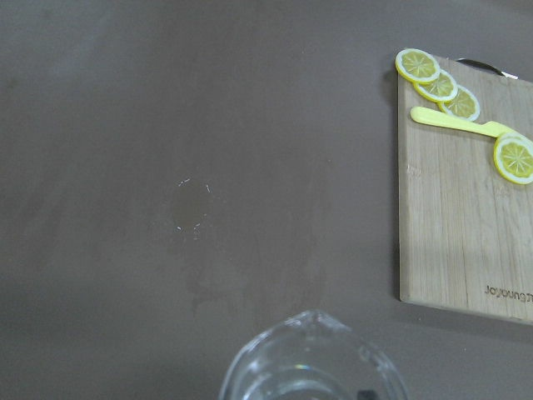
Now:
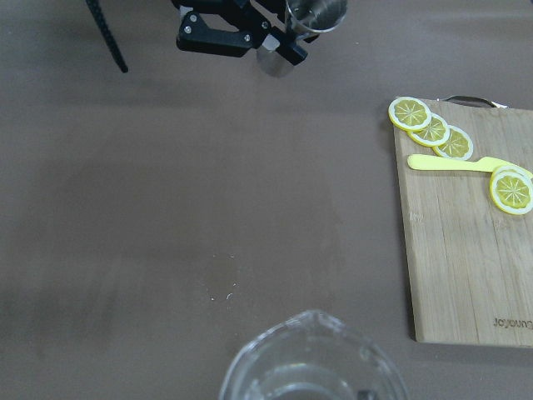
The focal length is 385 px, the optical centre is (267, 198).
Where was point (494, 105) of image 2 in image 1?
[502, 74]
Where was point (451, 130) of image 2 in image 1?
[459, 89]
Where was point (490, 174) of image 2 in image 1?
[495, 139]
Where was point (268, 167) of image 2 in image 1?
[258, 97]
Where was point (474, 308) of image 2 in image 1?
[466, 272]
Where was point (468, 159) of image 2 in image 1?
[473, 121]
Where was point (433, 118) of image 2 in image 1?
[441, 74]
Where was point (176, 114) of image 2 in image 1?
[162, 26]
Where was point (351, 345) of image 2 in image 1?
[329, 295]
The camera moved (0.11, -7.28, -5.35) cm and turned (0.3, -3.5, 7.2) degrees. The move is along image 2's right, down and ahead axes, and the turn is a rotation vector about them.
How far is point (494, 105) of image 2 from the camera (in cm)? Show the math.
Same point in image 1: (502, 74)
Lens distortion: small
Corrected for the turn = (502, 74) rotated by (-0.3, 3.5, -7.2) degrees = (517, 40)
Parallax in y = 40 - 105 = -65 px
Pixels from centre = 40 - 198 = -158 px
Depth = (focal length * move down - pixels from centre * move ahead) / parallax = (385 * (-7.28) - (-158) * (-5.35)) / (-65) = (-2802.8 - 845.3) / (-65) = -3648.1 / (-65) = 56.1 cm
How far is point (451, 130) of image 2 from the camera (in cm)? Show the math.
Same point in image 1: (459, 89)
Lens distortion: small
Corrected for the turn = (459, 89) rotated by (-0.3, 3.5, -7.2) degrees = (473, 62)
Parallax in y = 62 - 130 = -68 px
Pixels from centre = 62 - 198 = -136 px
Depth = (focal length * move down - pixels from centre * move ahead) / parallax = (385 * (-7.28) - (-136) * (-5.35)) / (-68) = (-2802.8 - 727.6) / (-68) = -3530.4 / (-68) = 51.9 cm
